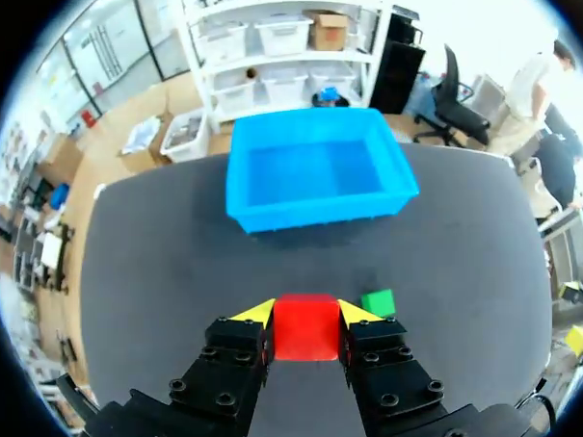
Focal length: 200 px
How far off is the spot at pixel (206, 96) from the cube at (304, 333), in m? A rough figure will do. Answer: 1.46 m.
Can you tell how far the cube at (304, 333) is from the camera, in m? A rough figure will do. Answer: 0.09 m.
Please compare the spot at pixel (206, 96) and the spot at pixel (401, 115) and say which is nearer to the camera. Answer: The spot at pixel (206, 96).
The spot at pixel (274, 282) — depth, in m? A rough figure will do. Answer: 0.25 m.
From this vantage point, how far off is the spot at pixel (355, 55), in m? A rough figure will do. Answer: 0.89 m.
